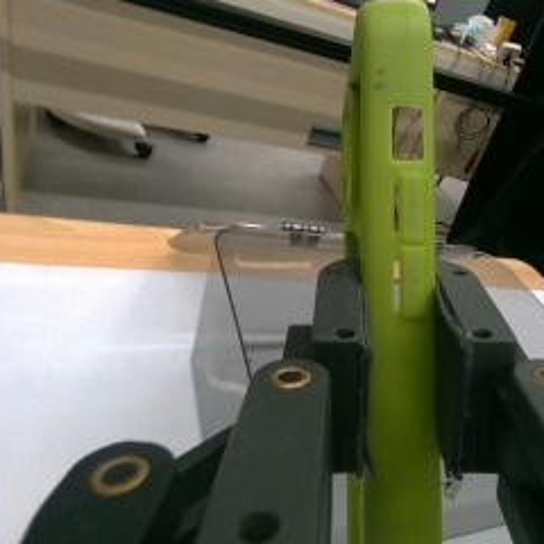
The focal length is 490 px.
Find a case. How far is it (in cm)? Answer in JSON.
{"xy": [391, 239], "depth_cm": 9.5}
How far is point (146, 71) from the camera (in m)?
1.252
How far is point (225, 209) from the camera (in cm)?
175.4
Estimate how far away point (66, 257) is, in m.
0.405
